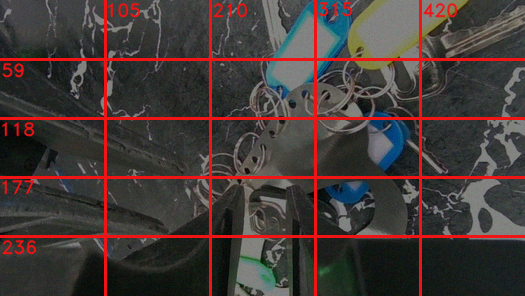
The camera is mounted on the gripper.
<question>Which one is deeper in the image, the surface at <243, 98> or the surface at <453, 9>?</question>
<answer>The surface at <243, 98>.</answer>
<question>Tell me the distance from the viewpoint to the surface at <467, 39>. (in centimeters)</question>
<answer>Approx. 10.7 centimeters.</answer>
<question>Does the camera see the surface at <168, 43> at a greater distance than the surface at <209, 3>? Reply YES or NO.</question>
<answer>YES.</answer>
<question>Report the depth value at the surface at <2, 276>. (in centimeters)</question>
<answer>Approx. 3.3 centimeters.</answer>
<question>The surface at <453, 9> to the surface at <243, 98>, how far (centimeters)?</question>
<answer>Approx. 10.1 centimeters.</answer>
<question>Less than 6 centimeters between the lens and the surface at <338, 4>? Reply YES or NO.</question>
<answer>NO.</answer>
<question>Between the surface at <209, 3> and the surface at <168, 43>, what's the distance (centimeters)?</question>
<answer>Approx. 4.0 centimeters.</answer>
